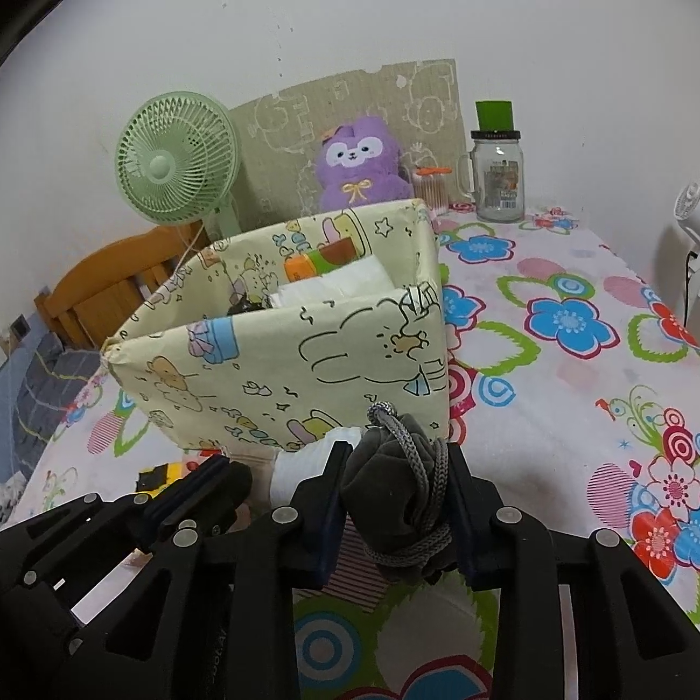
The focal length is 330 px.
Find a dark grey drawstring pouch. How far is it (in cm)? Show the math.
Pixel: (396, 475)
Opposite edges: (341, 496), (445, 489)
Size in the image = √((445 - 341)² + (496 - 489)²) = 104 px
True size ≈ 3.1 cm
Distance = focal length · true size / size in the image = 330 · 3.1 / 104 = 9.8 cm
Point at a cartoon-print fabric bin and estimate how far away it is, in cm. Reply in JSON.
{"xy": [273, 377], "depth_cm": 14.2}
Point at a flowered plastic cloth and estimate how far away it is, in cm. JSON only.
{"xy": [596, 417], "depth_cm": 17.7}
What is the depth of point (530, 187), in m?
0.520
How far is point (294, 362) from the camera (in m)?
0.136
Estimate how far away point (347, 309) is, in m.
0.120
